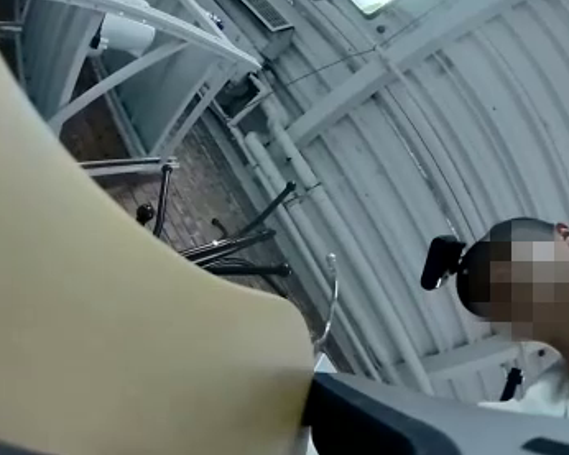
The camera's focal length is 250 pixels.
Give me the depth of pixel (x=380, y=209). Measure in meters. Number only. 1.64
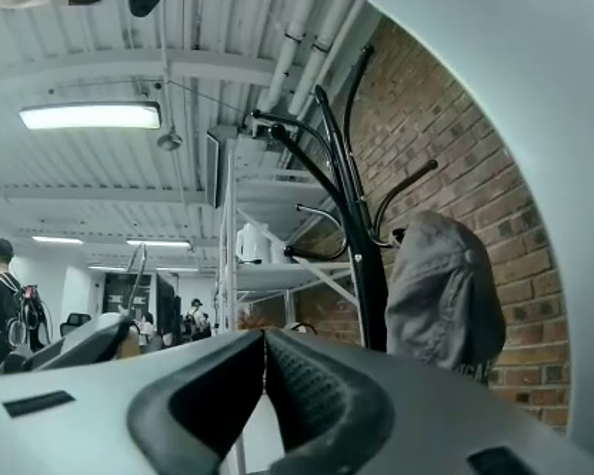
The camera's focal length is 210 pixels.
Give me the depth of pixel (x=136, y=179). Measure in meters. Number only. 2.34
